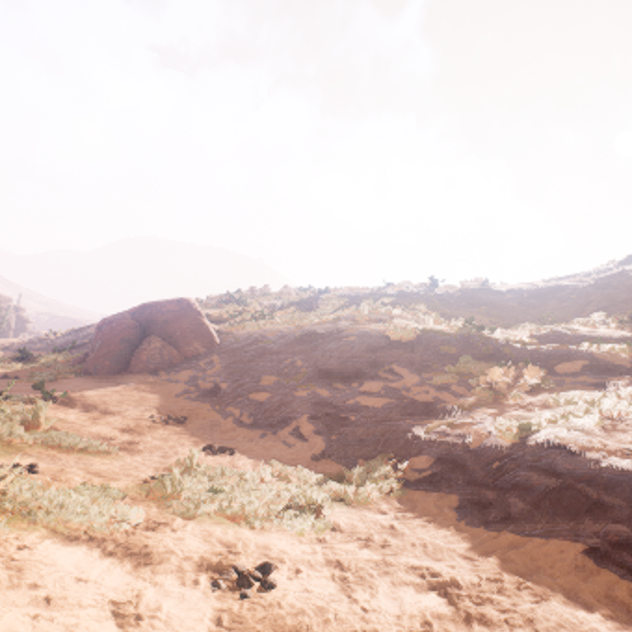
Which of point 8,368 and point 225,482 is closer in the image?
point 225,482

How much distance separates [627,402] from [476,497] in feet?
11.9

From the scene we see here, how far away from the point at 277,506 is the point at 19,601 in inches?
119

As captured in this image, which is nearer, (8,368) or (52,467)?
(52,467)

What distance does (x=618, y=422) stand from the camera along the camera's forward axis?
8662 millimetres

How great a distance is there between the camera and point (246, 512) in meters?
6.68

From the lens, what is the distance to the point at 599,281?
26206mm

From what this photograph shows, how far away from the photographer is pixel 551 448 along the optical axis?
7615mm

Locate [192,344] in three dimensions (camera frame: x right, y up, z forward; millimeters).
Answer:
(-3685, -837, 19024)

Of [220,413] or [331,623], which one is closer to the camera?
[331,623]

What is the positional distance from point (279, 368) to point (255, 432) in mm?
3760

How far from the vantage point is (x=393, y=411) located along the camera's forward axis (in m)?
11.4

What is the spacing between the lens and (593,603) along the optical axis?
4.95 m

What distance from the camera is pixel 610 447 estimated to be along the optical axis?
24.4ft

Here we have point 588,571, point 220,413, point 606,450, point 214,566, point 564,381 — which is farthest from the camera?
point 220,413

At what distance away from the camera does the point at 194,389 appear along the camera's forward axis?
15.4 meters

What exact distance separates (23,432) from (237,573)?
6.02 m

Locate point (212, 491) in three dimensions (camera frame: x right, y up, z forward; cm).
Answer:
(-112, -197, 709)

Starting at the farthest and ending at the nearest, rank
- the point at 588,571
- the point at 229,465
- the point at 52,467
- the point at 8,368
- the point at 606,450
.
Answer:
the point at 8,368
the point at 229,465
the point at 52,467
the point at 606,450
the point at 588,571

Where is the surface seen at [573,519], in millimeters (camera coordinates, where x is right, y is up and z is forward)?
(2824, -2210, 6367)

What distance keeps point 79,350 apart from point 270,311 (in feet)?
25.0

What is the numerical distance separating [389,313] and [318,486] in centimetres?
1221

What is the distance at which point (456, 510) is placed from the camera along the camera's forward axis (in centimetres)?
735
